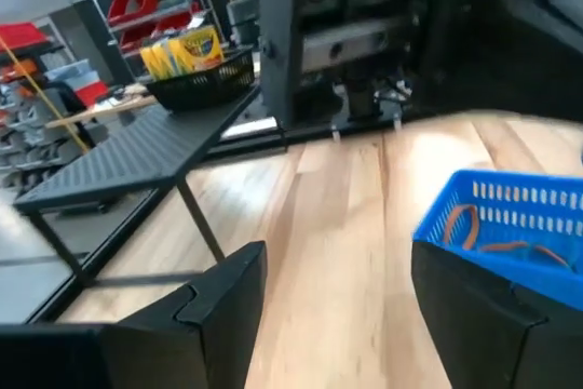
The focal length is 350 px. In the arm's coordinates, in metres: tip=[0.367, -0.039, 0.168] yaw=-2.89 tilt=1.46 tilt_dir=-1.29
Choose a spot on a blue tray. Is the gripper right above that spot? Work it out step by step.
Blue tray: pixel (555, 212)
Where the gripper would land: below the image
Offset right in the image ~ 0.173 m
Offset up in the image ~ 0.175 m
Image right, in the arm's axes = (cos(yaw), sin(yaw)) = (cos(-2.89), sin(-2.89)) = (-0.969, -0.249)
Image up, in the arm's axes = (-sin(yaw), cos(yaw)) = (0.249, -0.969)
Move = offset right * image right + offset up * image up = 0.173 * (-0.969, -0.249) + 0.175 * (0.249, -0.969) = (-0.124, -0.213) m
Target = tip + move = (0.367, -0.039) + (-0.124, -0.213) = (0.243, -0.252) m
Length of the move = sqrt((-0.124)**2 + (-0.213)**2) = 0.246 m
Lined up (within 0.02 m)? 0.246 >= 0.02, so no
